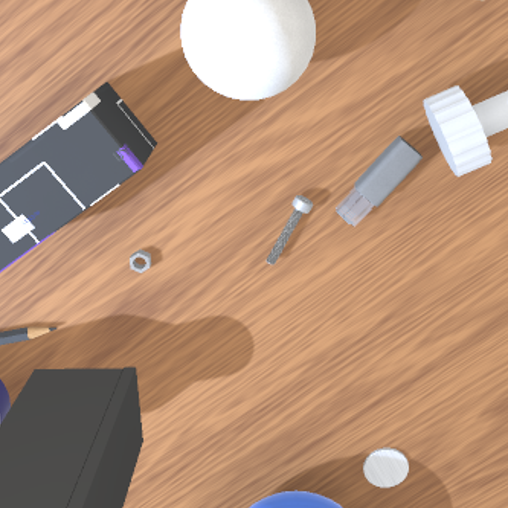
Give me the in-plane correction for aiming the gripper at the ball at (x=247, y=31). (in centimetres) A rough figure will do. 3 centimetres to the left and 3 centimetres up, then it's aligned.
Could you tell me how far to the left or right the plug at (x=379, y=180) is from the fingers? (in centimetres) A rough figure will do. 3 centimetres to the right to line up with the plug at (x=379, y=180).
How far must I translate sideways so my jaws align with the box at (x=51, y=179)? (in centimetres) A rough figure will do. Something like 12 centimetres to the left.
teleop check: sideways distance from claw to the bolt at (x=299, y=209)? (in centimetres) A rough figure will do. Roughly 1 centimetre to the left.
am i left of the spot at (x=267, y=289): No.
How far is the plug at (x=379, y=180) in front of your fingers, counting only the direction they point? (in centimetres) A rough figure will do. Close to 23 centimetres.
